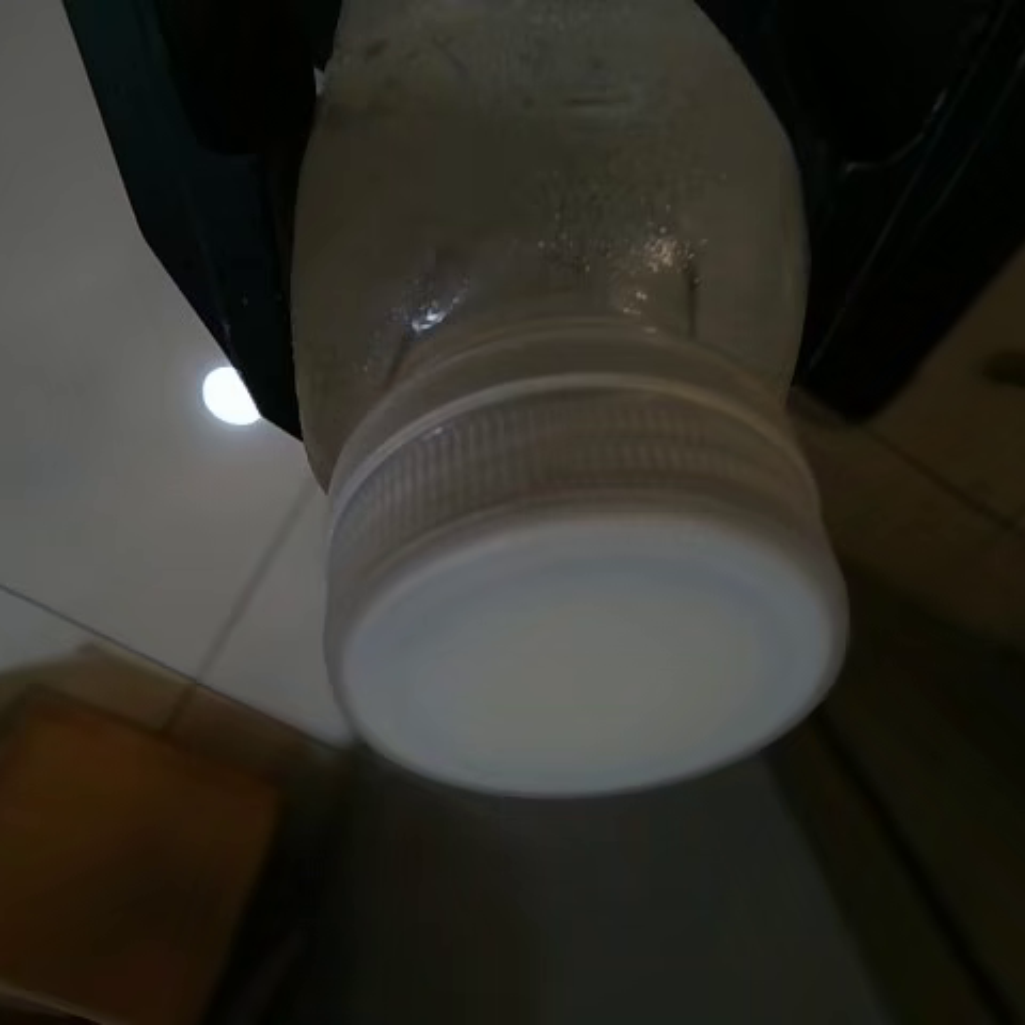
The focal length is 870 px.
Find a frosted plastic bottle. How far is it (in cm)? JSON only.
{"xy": [586, 588], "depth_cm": 6.0}
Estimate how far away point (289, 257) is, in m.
0.07
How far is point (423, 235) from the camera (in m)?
0.07
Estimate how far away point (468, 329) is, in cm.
6.6
